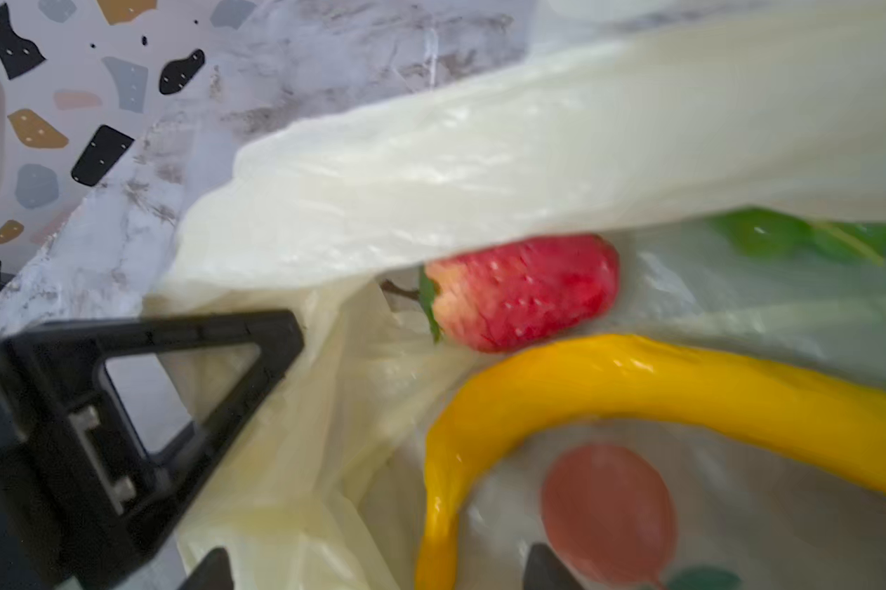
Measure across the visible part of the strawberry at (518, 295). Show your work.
Actual span ≈ 7.0 cm
Edge pixels: (434, 315), (619, 272)
Span in the image = √((619 − 434)² + (315 − 272)²) = 190 px
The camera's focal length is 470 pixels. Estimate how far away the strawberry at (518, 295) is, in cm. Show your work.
Distance = focal length × actual span ÷ span in the image = 470 × 7.0 ÷ 190 = 17.3 cm
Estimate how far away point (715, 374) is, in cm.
14.4
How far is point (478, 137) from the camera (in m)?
0.109
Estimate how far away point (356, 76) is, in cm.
29.5
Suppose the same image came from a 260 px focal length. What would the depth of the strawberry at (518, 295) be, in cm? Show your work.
Distance = focal length × actual span ÷ span in the image = 260 × 7.0 ÷ 190 = 9.6 cm
